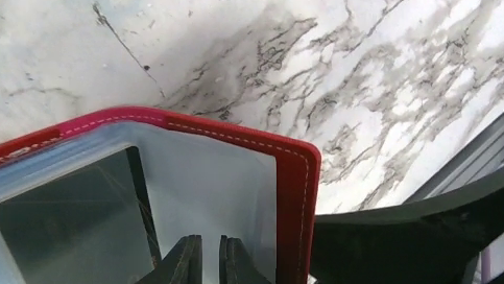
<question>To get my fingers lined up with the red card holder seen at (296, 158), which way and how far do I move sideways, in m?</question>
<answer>Right 0.027 m</answer>
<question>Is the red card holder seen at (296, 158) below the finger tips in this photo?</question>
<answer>No</answer>
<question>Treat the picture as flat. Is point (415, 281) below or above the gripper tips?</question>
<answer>Below</answer>
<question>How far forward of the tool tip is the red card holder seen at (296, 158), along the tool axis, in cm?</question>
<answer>0.8 cm</answer>
